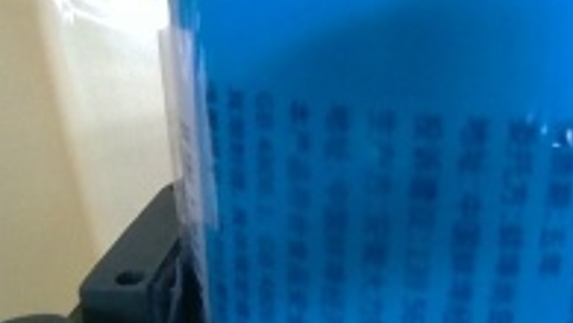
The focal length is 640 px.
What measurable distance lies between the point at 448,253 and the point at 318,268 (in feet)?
0.040

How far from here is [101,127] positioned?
264 millimetres

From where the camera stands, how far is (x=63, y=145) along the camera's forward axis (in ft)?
0.839

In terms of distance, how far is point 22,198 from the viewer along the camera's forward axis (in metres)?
0.221

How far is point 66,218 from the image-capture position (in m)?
0.248

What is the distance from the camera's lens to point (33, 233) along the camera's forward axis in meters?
0.222

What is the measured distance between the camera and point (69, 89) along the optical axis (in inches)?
10.22

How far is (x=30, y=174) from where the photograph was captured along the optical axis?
23.0 centimetres

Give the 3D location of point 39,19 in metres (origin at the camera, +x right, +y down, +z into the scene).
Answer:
(-0.092, -0.054, 0.254)

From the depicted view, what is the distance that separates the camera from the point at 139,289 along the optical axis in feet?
0.236

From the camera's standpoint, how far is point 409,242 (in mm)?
56

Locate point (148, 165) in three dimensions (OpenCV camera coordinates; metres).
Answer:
(-0.055, 0.002, 0.267)

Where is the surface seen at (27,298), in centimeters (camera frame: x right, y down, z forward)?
(-7.9, 4.2, 20.7)
